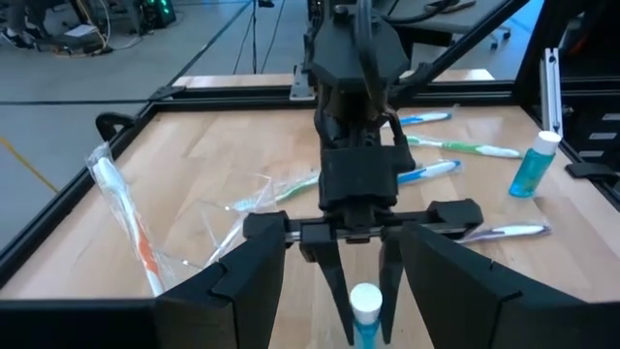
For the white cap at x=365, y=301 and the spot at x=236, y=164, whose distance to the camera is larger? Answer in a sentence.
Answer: In terms of distance to the camera, between the white cap at x=365, y=301 and the spot at x=236, y=164 the larger belongs to the spot at x=236, y=164.
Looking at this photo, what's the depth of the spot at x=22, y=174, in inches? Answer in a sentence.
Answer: Seen from the camera, the spot at x=22, y=174 lies at a depth of 76 in.
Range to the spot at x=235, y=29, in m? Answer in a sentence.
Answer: From the lens, the spot at x=235, y=29 is about 4.10 m away.
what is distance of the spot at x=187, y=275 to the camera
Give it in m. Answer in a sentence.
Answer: The camera is separated from the spot at x=187, y=275 by 0.35 m.
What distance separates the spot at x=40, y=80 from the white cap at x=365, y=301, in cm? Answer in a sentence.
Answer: Going straight from the spot at x=40, y=80 to the white cap at x=365, y=301 covers 411 cm.
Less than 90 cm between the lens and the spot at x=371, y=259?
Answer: Yes
